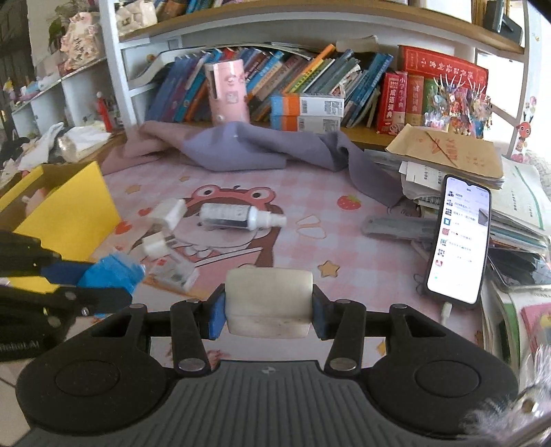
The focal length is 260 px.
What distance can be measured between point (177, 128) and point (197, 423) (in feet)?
1.822

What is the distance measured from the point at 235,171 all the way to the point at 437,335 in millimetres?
449

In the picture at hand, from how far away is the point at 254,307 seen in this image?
0.122 meters

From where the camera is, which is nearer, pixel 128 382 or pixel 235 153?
pixel 128 382

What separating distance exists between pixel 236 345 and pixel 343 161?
36.2 centimetres

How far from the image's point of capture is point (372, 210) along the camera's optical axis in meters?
0.363

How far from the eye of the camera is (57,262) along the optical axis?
13.0cm

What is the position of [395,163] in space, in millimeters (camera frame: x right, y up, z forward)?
(244, 126, 435)

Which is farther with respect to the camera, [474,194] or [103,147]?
[103,147]

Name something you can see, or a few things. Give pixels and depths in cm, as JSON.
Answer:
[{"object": "purple cloth", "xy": [258, 148], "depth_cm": 46.1}, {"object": "white spray bottle", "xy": [240, 216], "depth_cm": 32.6}, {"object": "smaller white plug adapter", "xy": [156, 244], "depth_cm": 30.2}, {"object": "cream rectangular block", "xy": [268, 301], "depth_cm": 12.3}, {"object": "yellow cardboard box", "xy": [69, 213], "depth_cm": 27.8}, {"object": "white charger plug", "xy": [168, 213], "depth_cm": 34.7}]

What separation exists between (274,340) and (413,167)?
0.276m

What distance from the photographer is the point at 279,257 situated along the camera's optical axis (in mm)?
306

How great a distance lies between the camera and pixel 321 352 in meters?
0.213

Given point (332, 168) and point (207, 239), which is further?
point (332, 168)

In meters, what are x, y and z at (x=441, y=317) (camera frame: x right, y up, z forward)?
(0.187, -0.095, 0.218)

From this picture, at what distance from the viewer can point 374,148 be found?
46.3 centimetres

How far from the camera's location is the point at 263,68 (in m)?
0.481

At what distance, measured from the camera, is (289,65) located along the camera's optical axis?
18.57 inches
